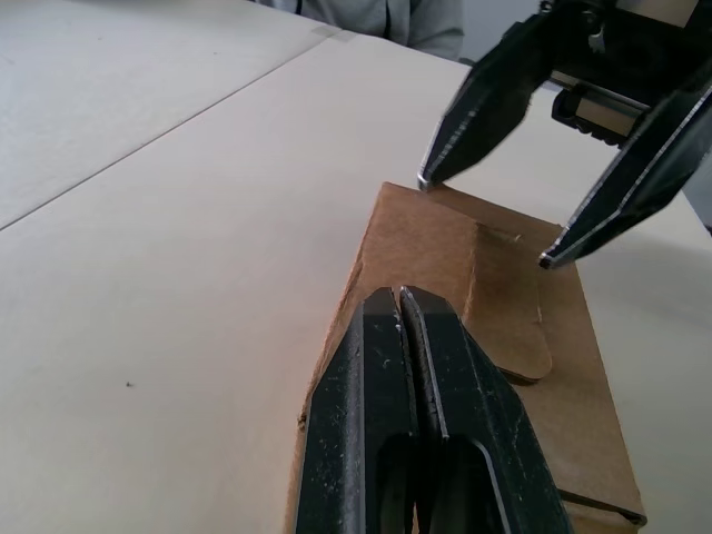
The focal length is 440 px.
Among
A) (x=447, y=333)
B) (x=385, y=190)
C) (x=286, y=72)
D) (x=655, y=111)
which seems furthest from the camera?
(x=286, y=72)

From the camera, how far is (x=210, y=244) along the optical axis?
0.209m

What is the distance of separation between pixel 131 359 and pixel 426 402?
0.425 ft

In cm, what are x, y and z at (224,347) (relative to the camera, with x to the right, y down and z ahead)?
(-5.0, 3.1, 16.6)

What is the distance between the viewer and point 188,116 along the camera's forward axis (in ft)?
0.988

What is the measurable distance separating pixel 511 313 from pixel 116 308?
146 millimetres

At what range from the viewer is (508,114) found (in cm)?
13.6

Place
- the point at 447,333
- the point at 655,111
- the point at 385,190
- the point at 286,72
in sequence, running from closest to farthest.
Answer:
the point at 447,333 < the point at 655,111 < the point at 385,190 < the point at 286,72

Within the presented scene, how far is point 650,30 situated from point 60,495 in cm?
20.9

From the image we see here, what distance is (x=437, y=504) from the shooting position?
0.198 feet

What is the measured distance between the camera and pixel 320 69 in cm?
42.4

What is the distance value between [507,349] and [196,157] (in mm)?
224

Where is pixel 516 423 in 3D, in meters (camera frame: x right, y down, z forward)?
(0.023, 0.022, 0.062)

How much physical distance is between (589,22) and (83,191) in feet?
0.755

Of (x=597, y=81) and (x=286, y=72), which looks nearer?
(x=597, y=81)

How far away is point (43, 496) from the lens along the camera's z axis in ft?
0.385

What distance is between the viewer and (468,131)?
123 mm

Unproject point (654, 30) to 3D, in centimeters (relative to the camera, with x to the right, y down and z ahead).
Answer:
(8.4, -6.6, 12.1)

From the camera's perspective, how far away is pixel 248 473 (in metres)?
0.132

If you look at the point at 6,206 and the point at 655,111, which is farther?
the point at 6,206

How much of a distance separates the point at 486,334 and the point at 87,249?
17.5 centimetres

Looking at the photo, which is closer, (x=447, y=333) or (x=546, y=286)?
(x=447, y=333)

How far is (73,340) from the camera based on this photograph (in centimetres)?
15.6
